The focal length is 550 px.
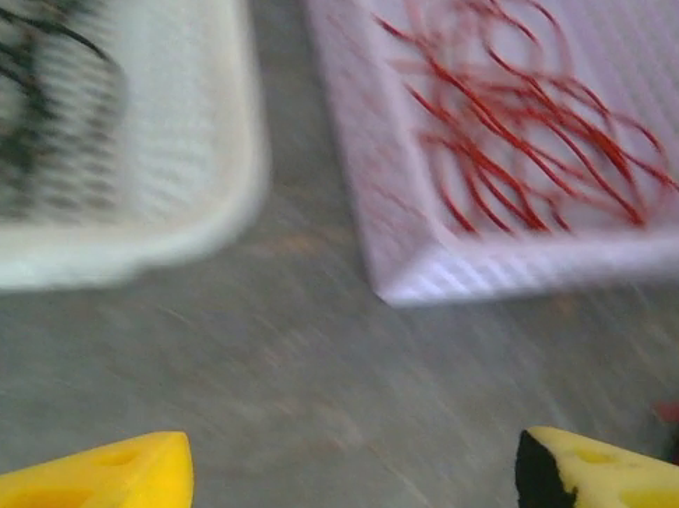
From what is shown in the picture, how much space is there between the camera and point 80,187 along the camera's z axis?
0.26m

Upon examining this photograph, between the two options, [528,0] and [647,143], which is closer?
[647,143]

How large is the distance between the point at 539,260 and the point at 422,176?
7.6 centimetres

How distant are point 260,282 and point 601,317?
0.20m

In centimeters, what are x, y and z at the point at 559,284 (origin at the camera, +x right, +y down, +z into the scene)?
(12.4, 1.7, 30.9)

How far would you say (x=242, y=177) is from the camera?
0.555ft

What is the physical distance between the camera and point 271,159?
306 millimetres

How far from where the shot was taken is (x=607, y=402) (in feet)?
0.98

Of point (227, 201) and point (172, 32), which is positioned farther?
point (172, 32)

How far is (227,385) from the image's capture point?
0.24 metres

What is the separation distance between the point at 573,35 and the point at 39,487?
1.594 feet

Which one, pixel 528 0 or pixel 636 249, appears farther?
pixel 528 0

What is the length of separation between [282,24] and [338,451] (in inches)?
10.51

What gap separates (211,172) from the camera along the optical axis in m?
0.18

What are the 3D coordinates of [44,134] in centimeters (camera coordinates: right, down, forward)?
(-14.0, -5.6, 25.8)

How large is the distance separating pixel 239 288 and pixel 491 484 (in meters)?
0.15

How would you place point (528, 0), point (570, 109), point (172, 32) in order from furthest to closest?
point (528, 0)
point (570, 109)
point (172, 32)

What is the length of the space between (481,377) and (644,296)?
14.1cm

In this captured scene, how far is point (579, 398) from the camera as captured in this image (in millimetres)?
295

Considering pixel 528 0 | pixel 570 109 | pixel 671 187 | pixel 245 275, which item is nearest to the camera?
pixel 245 275

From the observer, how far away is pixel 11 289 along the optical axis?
23.2 centimetres

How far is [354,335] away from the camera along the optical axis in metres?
0.27

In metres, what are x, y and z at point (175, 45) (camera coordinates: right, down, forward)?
(-0.069, -0.087, 0.229)
